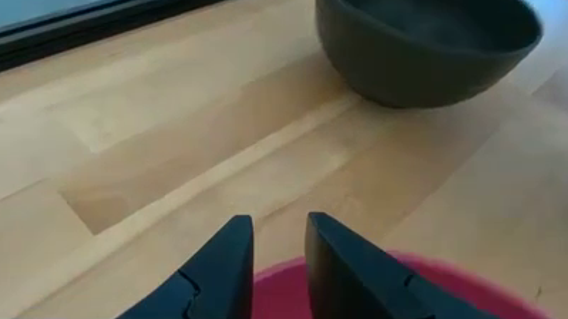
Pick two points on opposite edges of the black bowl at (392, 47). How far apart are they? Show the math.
Real size ~ 14.6 cm
Edge pixels: (318, 25), (540, 25)
Size in the image = 540 - 318 = 222 px
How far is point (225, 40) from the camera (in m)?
0.367
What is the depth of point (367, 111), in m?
0.333
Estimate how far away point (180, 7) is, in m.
0.379
